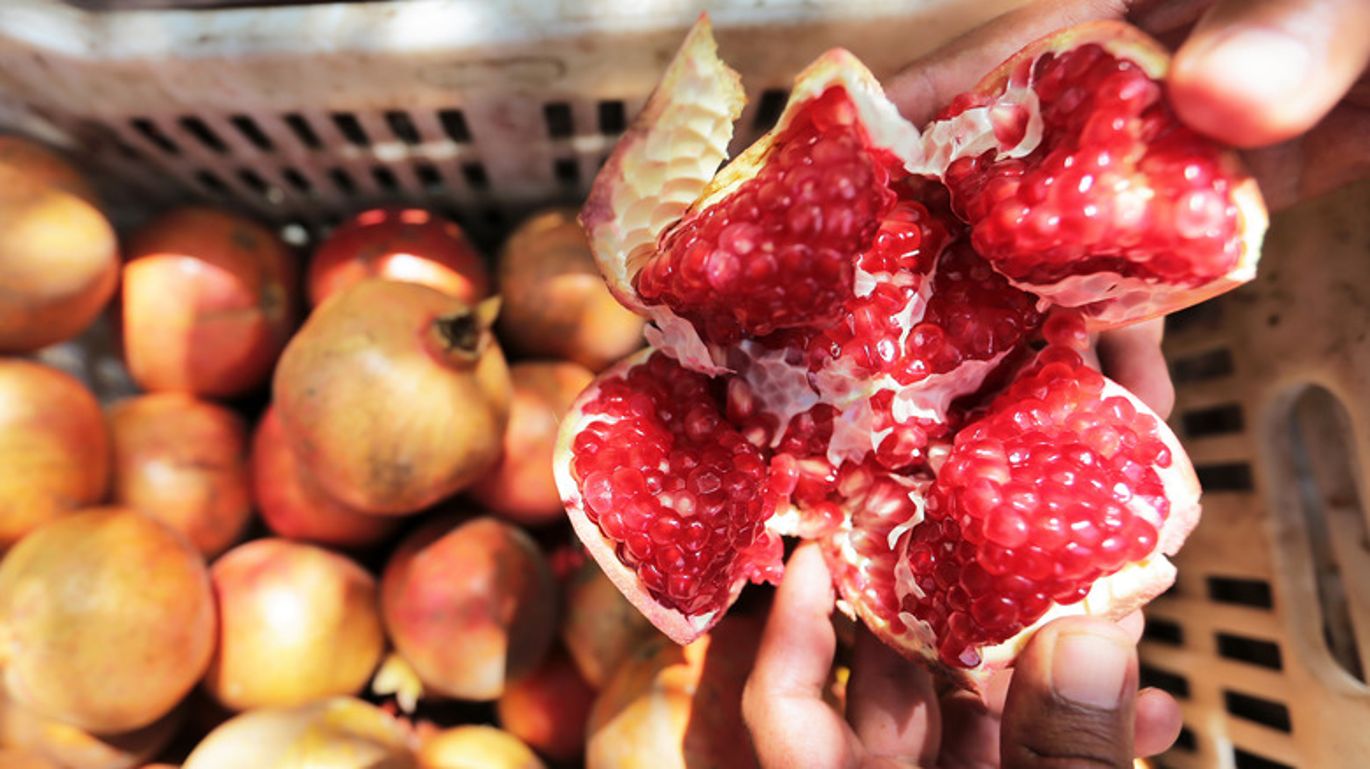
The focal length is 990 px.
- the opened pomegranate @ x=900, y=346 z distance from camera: 7.4in
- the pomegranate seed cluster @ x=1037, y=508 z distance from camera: 6.4in
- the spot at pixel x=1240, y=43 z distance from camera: 5.5in
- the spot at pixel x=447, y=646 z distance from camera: 10.1in
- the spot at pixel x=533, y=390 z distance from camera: 10.8in
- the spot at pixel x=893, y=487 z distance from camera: 8.0in
